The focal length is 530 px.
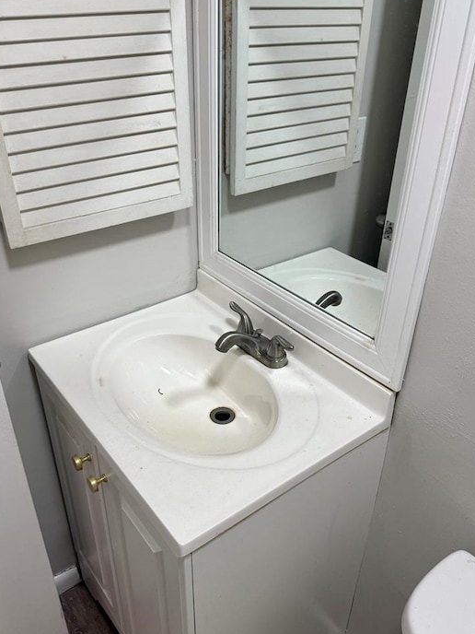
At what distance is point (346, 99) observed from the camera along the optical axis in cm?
108

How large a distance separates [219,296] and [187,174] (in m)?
0.33

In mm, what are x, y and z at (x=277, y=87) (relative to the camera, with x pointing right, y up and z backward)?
(89, 512, -1191)

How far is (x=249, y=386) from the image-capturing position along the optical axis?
1217 millimetres

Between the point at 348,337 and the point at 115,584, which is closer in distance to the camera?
the point at 348,337

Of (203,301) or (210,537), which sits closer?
(210,537)

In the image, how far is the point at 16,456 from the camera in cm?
110

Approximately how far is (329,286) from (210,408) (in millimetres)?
407

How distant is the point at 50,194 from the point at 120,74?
280 millimetres

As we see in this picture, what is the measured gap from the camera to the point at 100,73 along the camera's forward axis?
1044 millimetres

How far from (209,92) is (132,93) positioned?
20 centimetres

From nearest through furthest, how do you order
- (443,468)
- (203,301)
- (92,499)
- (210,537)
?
(210,537) → (443,468) → (92,499) → (203,301)

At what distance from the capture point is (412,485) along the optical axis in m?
1.06

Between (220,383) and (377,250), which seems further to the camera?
(220,383)

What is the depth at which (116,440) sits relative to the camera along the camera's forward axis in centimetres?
97

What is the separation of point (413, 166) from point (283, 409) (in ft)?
1.68

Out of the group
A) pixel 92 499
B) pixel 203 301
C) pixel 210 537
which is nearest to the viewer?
pixel 210 537

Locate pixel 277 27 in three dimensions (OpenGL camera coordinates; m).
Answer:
(0.09, 0.62, -1.14)

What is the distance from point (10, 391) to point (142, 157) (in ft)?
2.05

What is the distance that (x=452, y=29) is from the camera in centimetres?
74

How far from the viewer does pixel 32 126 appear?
39.5 inches

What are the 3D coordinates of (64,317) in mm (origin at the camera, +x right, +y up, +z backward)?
(-412, -1, -1252)

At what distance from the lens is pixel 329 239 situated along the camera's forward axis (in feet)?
3.91
